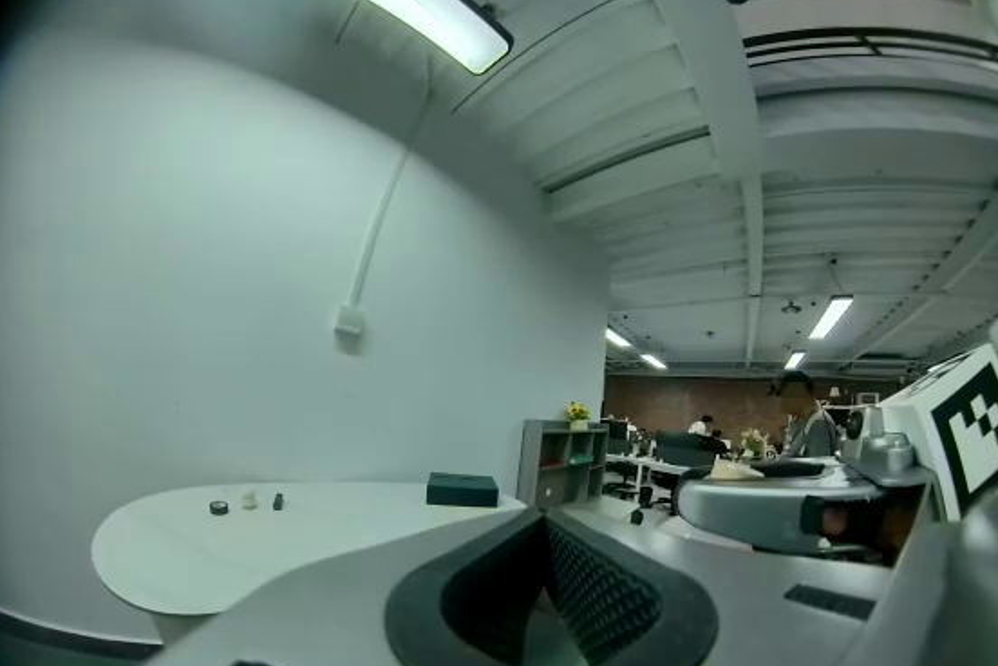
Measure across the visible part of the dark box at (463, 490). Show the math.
Real size ≈ 23.6 cm
Opposite edges: (427, 488), (498, 492)
Size in pixels = √((498 - 427)² + (492 - 488)²) = 71 px
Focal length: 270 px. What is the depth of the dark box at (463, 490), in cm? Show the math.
Depth = focal length · real size / size in pixels = 270 · 23.6 / 71 = 89.7 cm
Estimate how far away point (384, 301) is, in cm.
97.4
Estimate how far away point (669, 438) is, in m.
3.487
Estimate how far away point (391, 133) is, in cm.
90.9
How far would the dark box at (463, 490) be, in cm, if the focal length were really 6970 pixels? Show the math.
Depth = focal length · real size / size in pixels = 6970 · 23.6 / 71 = 2316.8 cm
